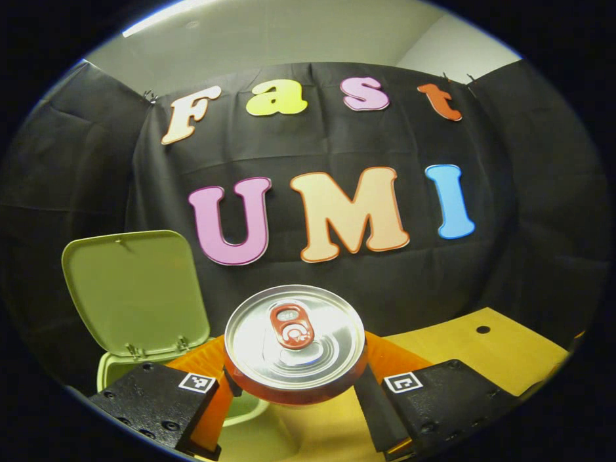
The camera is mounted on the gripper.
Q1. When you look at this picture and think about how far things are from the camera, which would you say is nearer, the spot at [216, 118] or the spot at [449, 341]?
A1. the spot at [449, 341]

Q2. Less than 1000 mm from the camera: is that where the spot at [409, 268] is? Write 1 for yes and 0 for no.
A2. 1

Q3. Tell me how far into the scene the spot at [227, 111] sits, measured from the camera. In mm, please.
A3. 622 mm

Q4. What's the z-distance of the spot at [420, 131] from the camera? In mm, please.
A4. 585 mm

